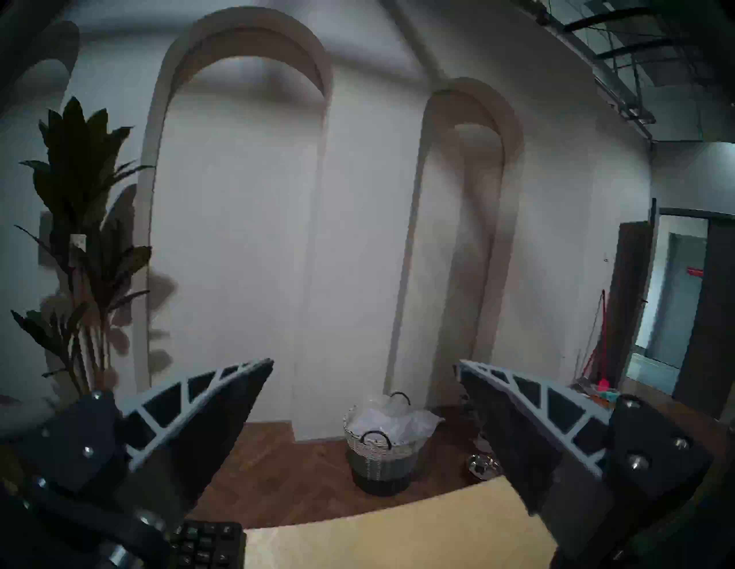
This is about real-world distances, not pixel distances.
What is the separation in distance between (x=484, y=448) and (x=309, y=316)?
1307 mm

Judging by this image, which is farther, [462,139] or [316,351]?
[462,139]

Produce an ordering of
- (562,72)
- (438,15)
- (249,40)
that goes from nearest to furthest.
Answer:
(249,40), (438,15), (562,72)

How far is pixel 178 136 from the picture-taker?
48.13 inches

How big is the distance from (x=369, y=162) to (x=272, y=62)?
0.742 m

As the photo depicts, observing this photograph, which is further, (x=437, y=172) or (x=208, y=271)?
(x=437, y=172)

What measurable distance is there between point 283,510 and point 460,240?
5.888 feet

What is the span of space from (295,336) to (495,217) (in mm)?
1577

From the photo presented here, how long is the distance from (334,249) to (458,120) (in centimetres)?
120.9

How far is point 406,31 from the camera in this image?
1.307 meters

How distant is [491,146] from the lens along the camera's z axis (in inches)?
71.78

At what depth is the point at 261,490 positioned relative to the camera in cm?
112.6

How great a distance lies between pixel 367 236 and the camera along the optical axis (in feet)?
4.712

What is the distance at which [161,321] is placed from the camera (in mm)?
1348

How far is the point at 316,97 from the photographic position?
140.5 cm

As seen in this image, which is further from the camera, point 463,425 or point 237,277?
point 463,425

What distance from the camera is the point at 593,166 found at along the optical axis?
196.9 cm

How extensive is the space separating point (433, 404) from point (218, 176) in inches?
80.24

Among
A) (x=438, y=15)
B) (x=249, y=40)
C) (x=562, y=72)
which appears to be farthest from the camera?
(x=562, y=72)

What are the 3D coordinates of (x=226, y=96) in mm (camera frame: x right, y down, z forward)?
(-688, -937, 1259)

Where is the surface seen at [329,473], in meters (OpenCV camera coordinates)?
(-0.170, 0.951, 1.306)

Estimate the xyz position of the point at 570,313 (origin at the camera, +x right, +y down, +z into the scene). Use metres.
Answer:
(1.722, 0.251, 2.141)

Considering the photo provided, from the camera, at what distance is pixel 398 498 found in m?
1.197
